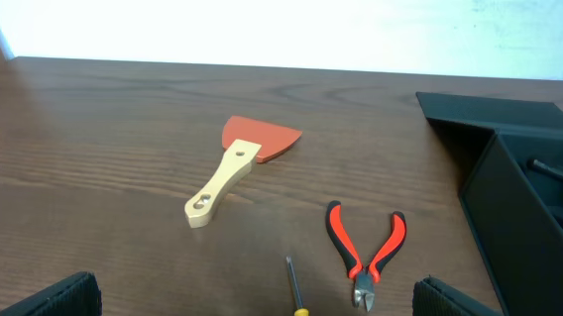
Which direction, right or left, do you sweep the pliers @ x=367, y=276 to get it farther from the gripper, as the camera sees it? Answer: right
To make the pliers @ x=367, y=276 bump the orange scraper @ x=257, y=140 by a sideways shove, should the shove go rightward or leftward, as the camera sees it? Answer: leftward
